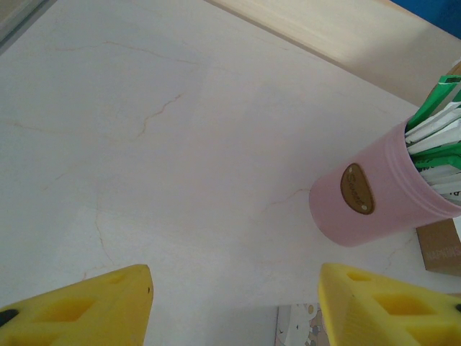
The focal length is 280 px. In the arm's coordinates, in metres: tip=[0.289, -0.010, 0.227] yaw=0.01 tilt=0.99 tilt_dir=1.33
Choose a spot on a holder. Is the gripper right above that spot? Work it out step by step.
Holder: at (374, 194)
Where the gripper would land: (158, 309)
Error right in the picture ≈ 0.190 m
Error up in the picture ≈ 0.101 m
Picture right, in the arm's axes = (cos(yaw), sin(yaw)) = (cos(0.01), sin(0.01)) = (1.000, 0.010)
Picture up, in the arm's axes = (-sin(yaw), cos(yaw)) = (-0.010, 1.000)
Move = error right * picture right + error up * picture up = 0.190 * (1.000, 0.010) + 0.101 * (-0.010, 1.000) = (0.189, 0.103) m
Goal = tip + move = (0.289, -0.010) + (0.189, 0.103) = (0.478, 0.093) m
Distance to move = sqrt(0.189^2 + 0.103^2) = 0.215 m
Lined up (within 0.02 m)? 0.215 >= 0.02, so no
